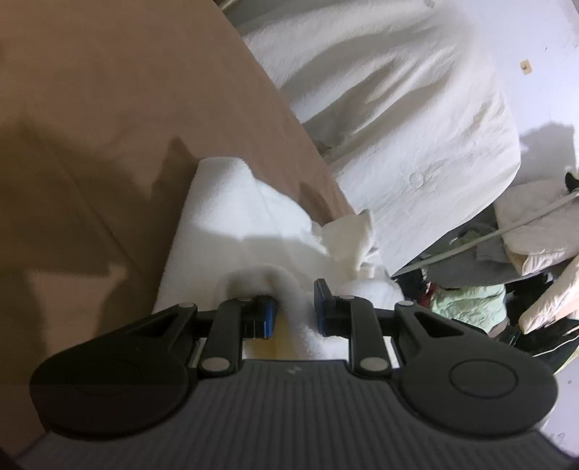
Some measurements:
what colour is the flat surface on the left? Brown
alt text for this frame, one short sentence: A black two-fingered gripper reaches toward pale, crumpled cloth on a flat surface.
Now find how far pixel column 232, row 337 is from pixel column 281, row 417. (in mm) Digits only. 34
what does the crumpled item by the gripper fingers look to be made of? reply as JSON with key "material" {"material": "fabric"}
Is pixel column 278, row 67 nearer to the camera than pixel column 187, row 131, or the other way round? pixel column 187, row 131
Farther one, the brown table at column 109, row 109 or pixel column 373, row 381? brown table at column 109, row 109
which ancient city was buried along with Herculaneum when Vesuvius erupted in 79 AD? Pompeii
